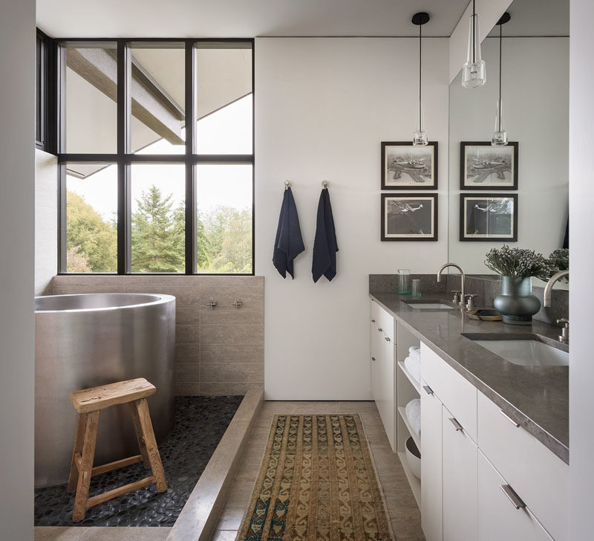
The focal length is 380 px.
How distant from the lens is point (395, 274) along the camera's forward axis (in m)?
3.07

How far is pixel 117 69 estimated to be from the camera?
10.3 ft

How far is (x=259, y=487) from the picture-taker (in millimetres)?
1914

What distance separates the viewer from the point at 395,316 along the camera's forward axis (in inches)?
80.4

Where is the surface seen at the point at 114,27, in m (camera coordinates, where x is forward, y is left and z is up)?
(2.97, 1.41, 1.88)

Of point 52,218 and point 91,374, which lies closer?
point 91,374

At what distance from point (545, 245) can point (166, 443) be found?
2.31 m

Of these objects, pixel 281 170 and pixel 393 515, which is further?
pixel 281 170

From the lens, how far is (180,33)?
10.0ft

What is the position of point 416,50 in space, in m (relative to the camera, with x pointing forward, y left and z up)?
(3.04, -0.94, 1.75)

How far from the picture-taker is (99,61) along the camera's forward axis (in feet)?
10.4

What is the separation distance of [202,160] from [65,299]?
1.50m

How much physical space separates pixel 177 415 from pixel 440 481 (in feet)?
6.50

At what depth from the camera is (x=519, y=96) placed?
1.99m

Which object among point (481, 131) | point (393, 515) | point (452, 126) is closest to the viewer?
point (393, 515)

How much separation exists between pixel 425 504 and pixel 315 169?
2358 mm

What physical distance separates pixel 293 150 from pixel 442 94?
1263 millimetres

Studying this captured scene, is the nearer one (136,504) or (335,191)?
(136,504)

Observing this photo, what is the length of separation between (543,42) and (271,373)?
2.65m

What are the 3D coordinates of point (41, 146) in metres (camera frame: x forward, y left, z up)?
(3.05, 2.03, 0.99)

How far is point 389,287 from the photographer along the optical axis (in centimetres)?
306

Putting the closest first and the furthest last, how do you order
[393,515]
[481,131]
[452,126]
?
[393,515] < [481,131] < [452,126]

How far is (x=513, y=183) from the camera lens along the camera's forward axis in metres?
2.08
